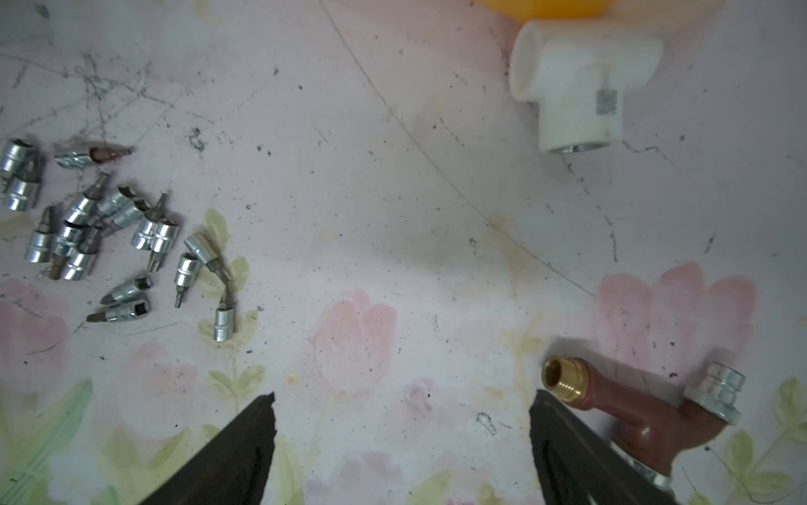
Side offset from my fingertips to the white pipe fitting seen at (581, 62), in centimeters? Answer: right 8.2 cm
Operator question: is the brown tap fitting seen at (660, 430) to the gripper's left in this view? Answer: no
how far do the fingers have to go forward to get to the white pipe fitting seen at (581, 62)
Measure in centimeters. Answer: 8.9 cm
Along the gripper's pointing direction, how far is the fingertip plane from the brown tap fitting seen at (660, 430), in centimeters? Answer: 4.1 cm
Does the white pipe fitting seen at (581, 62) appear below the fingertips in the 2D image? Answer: no
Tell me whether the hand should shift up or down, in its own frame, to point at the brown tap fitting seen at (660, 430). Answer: down
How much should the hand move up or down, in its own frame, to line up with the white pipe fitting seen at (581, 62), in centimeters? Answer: up 10.1 cm
